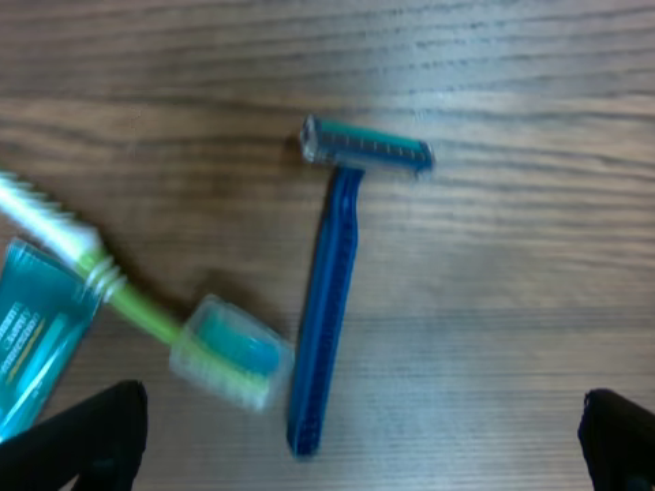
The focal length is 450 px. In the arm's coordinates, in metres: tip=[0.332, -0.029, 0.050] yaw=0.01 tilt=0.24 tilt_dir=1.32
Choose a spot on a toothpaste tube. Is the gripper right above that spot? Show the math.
Toothpaste tube: pixel (45, 304)
Going straight down, the gripper lands at: (353, 308)
Offset right in the image ≈ -0.096 m
Offset up in the image ≈ 0.006 m
Image right, in the arm's axes = (cos(yaw), sin(yaw)) = (cos(0.01), sin(0.01)) = (1.000, 0.010)
Image up, in the arm's axes = (-sin(yaw), cos(yaw)) = (-0.010, 1.000)
Move = offset right * image right + offset up * image up = -0.096 * (1.000, 0.010) + 0.006 * (-0.010, 1.000) = (-0.096, 0.005) m
New position = tip + move = (0.332, -0.029) + (-0.096, 0.005) = (0.236, -0.024) m
Distance to move = sqrt((-0.096)^2 + 0.005^2) = 0.096 m
Lined up (within 0.02 m)? 0.096 >= 0.02, so no
